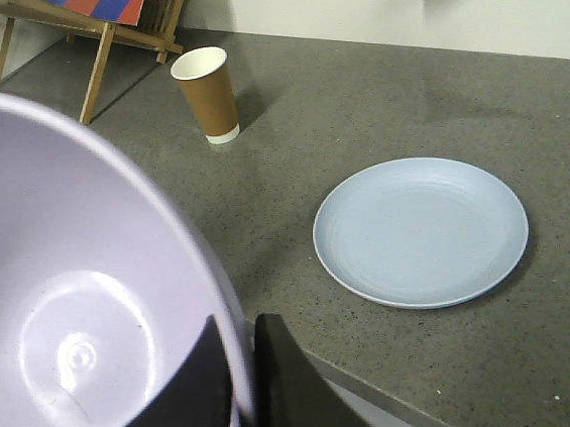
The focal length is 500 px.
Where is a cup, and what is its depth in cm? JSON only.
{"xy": [201, 73], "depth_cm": 79.0}
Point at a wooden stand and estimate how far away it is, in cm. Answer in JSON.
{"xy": [153, 34], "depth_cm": 109.7}
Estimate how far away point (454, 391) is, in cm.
44.5
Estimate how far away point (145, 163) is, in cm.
83.4
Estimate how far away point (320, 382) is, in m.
0.086
